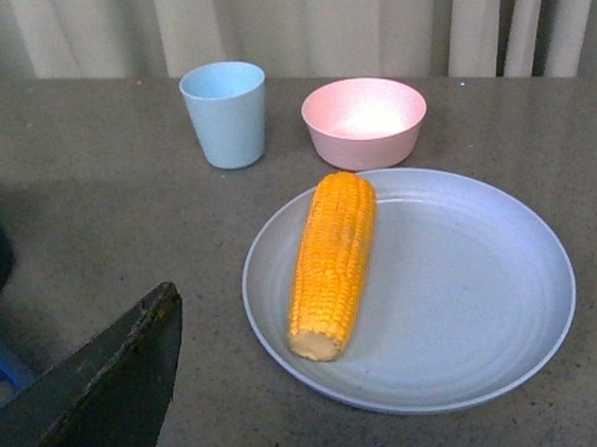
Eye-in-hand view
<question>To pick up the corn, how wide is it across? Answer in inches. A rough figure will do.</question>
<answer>2</answer>
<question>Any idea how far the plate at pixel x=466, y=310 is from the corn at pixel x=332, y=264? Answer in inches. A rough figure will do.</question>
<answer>4</answer>
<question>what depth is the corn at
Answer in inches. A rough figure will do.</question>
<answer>15</answer>
